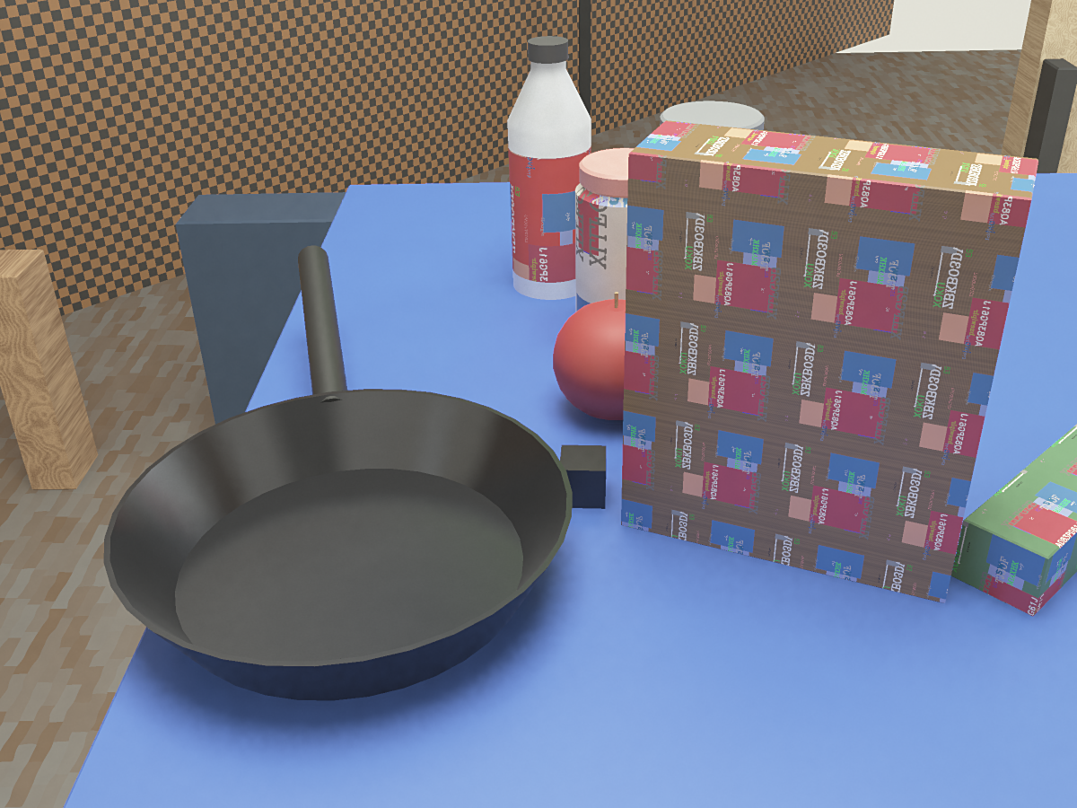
the pan at pixel (x=339, y=531) to the bottle at pixel (x=546, y=172) straight line (centimetres) = 34.5
distance from camera to the block at pixel (x=586, y=474) (centimetres) = 63.9
the box at pixel (x=814, y=345) observed depth (centimetres) = 53.3
viewer distance to point (x=712, y=483) (centimetres) = 59.6
closer: the pan at pixel (x=339, y=531) or the bottle at pixel (x=546, y=172) = pan
